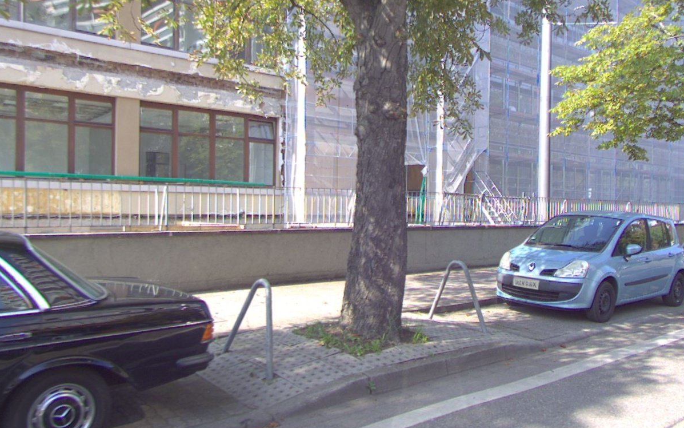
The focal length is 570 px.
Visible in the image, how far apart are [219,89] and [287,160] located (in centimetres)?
334

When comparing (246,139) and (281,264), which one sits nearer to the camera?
(281,264)

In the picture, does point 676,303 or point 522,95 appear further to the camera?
point 522,95

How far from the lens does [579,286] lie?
804 centimetres

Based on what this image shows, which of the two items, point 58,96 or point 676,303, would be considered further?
point 58,96

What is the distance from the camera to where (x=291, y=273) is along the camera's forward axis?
10.4m

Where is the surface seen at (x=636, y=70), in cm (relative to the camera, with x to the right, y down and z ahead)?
(636, -298, 1226)

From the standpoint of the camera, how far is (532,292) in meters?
8.68

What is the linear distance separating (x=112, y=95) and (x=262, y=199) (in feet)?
19.6

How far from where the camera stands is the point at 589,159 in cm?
3162

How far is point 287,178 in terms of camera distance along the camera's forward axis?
67.1 feet

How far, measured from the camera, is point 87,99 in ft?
56.8

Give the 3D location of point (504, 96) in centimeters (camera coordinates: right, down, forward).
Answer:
(758, -530, 2657)

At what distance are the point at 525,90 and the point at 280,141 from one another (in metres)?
13.5

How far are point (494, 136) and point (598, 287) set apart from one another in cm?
2175

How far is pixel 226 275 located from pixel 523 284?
4.78 metres

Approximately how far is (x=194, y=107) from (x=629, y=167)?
27421 millimetres

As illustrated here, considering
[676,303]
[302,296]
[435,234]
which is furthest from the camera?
[435,234]

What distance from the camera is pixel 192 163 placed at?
25.7 meters

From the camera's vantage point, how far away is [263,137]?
20.7m

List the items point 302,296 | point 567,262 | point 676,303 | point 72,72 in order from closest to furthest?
1. point 567,262
2. point 302,296
3. point 676,303
4. point 72,72

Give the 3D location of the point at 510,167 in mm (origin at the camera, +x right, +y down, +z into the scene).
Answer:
(7983, -2123, 27007)

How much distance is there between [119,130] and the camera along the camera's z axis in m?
17.3
